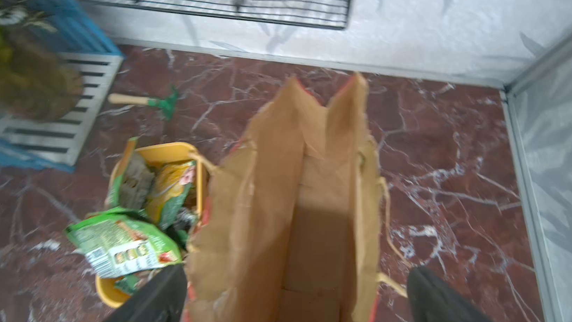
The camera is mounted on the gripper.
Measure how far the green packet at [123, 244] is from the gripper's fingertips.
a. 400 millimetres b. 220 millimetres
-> a
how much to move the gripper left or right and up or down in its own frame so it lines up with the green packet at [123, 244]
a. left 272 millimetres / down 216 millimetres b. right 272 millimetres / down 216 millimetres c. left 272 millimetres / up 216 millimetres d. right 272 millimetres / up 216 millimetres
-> a
